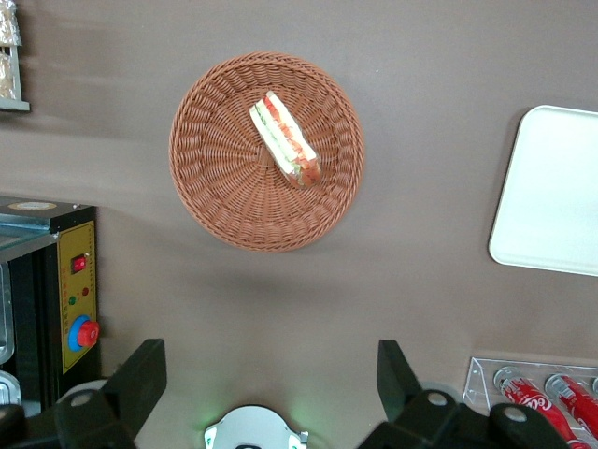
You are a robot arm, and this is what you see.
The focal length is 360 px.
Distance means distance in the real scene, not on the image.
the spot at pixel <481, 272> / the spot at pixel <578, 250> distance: 17 centimeters
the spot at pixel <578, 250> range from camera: 63 centimeters
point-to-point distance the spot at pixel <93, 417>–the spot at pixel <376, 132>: 56 centimeters
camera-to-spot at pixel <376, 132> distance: 59 centimeters
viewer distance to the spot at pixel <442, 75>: 57 centimeters
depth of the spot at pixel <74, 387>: 60 centimeters
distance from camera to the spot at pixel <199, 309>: 66 centimeters
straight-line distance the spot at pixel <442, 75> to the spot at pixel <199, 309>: 57 centimeters
